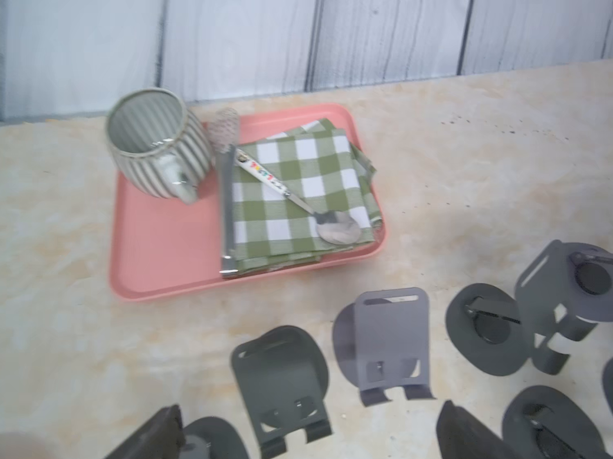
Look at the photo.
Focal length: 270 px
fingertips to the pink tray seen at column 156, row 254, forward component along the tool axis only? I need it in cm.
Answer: 21.1
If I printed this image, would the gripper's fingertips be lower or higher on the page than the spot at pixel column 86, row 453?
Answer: higher
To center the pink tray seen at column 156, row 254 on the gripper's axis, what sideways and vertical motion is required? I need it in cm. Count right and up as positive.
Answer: [-16.3, -4.5]
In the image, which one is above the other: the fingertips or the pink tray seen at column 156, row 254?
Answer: the pink tray seen at column 156, row 254
